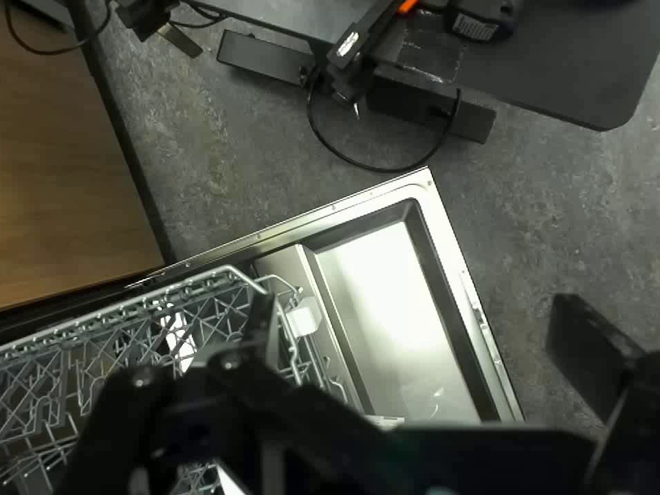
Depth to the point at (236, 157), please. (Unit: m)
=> 1.224
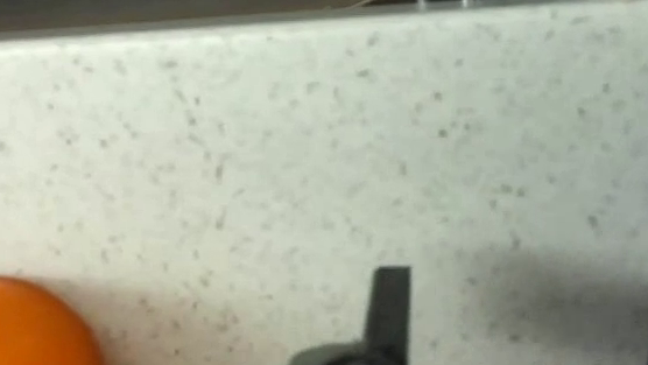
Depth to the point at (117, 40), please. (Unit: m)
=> 0.198
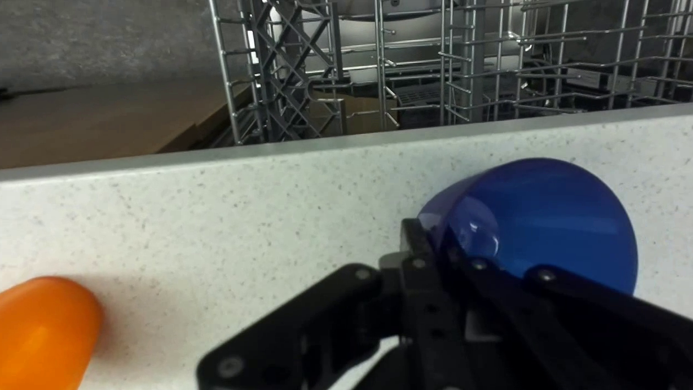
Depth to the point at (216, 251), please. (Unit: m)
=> 0.232
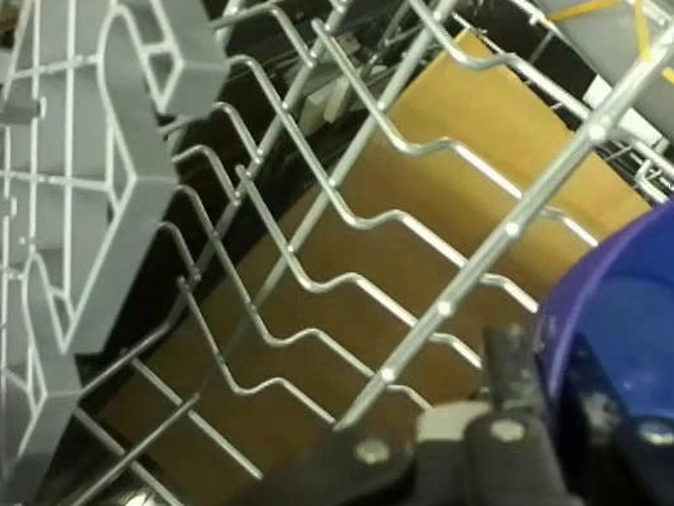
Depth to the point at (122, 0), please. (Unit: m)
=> 0.171
